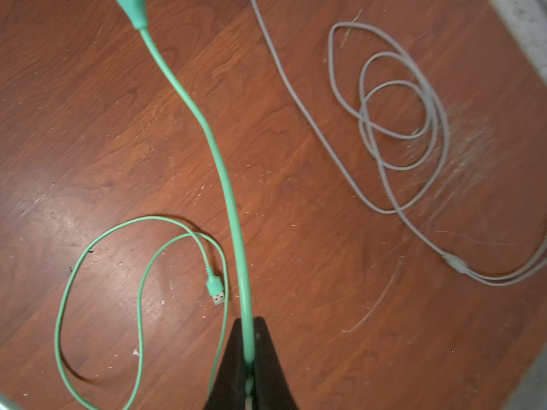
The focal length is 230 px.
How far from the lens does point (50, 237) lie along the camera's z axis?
0.21 meters

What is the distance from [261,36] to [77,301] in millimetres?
330

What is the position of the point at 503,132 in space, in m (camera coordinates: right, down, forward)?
(0.308, -0.092, 0.347)

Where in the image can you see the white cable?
(395, 142)

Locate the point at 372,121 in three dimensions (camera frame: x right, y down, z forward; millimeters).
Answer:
(119, -96, 295)

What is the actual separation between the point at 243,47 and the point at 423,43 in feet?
0.76

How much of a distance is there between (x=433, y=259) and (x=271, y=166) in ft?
0.79

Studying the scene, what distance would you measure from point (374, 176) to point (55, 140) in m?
0.35

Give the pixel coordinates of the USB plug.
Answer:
(216, 293)

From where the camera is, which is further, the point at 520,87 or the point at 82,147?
the point at 520,87

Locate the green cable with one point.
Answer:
(217, 152)

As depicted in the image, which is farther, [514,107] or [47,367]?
[514,107]

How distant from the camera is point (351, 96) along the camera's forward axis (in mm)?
287

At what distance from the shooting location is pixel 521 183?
0.36 meters

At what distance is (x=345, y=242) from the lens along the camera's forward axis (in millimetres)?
291

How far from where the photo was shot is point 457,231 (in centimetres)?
33.3

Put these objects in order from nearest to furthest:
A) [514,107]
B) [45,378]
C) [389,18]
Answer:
[45,378]
[389,18]
[514,107]

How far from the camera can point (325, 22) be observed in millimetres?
276

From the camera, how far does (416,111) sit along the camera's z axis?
0.31 metres

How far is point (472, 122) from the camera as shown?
0.33m
